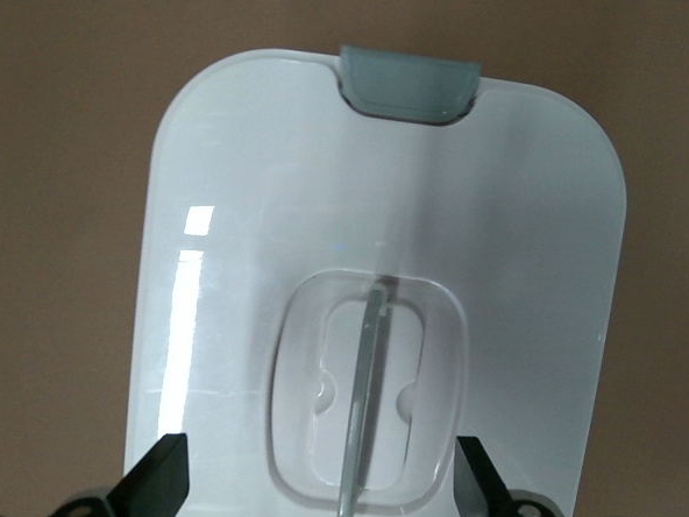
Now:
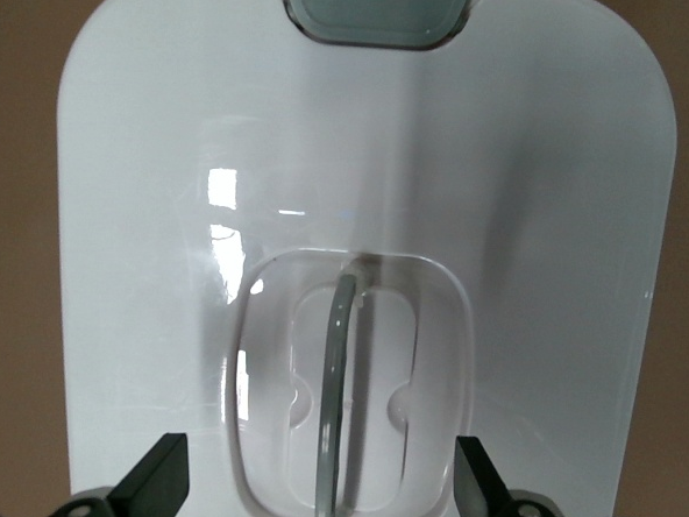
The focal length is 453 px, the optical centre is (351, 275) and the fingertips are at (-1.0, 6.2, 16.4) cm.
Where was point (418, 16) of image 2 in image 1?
[437, 101]
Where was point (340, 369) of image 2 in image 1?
[367, 371]
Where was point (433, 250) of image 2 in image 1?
[440, 277]
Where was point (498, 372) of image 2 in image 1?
[487, 378]
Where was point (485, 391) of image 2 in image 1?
[476, 394]
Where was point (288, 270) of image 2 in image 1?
[324, 285]
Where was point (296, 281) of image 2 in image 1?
[329, 294]
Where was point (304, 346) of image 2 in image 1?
[332, 347]
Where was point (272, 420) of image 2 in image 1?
[301, 408]
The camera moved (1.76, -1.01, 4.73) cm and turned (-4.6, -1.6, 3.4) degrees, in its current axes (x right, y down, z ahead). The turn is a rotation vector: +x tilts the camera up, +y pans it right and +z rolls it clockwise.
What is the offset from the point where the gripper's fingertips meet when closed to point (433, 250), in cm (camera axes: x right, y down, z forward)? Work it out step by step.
Match in image 1: (440, 277)
Lens distortion: small
With the camera's turn undone = (440, 277) rotated by (4.6, 1.6, -3.4) degrees = (452, 235)
Shift in x = 452 - 433 = 19 px
Pixels from centre = 452 - 351 = 101 px
Depth = (focal length × move right - pixels from centre × move ahead) / shift = (453 × 1.76 - 101 × 4.73) / 19 = (797.28 - 477.73) / 19 = 319.55 / 19 = 16.8 cm
Right of the camera = (x - centre x) × depth / focal length = (433 - 351) × 16.8 / 453 = 3.0 cm
Down from the camera = (y - centre y) × depth / focal length = (250 - 275) × 16.8 / 453 = -0.9 cm
Offset = (right, down, depth) - fingertips = (3.0, -0.9, 16.8) - (-1.0, 6.2, 16.4) = (4.0, -7.1, 0.4) cm
Between the fingers? no
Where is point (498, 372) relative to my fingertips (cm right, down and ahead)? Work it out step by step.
Match in image 1: (487, 378)
Lens distortion: small
With the camera's turn undone = (487, 378) rotated by (4.6, 1.6, -3.4) degrees = (504, 333)
Shift in y = 333 - 372 = -39 px
Pixels from centre = 333 - 275 = 58 px
Depth = (focal length × move down - pixels from centre × move ahead) / shift = (453 × (-1.01) - 58 × 4.73) / (-39) = (-457.53 - 274.34) / (-39) = -731.87 / (-39) = 18.8 cm
Right of the camera = (x - centre x) × depth / focal length = (498 - 351) × 18.8 / 453 = 6.1 cm
Down from the camera = (y - centre y) × depth / focal length = (372 - 275) × 18.8 / 453 = 4.0 cm
Offset = (right, down, depth) - fingertips = (6.1, 4.0, 18.8) - (-1.0, 6.2, 16.4) = (7.1, -2.2, 2.4) cm
Between the fingers? no
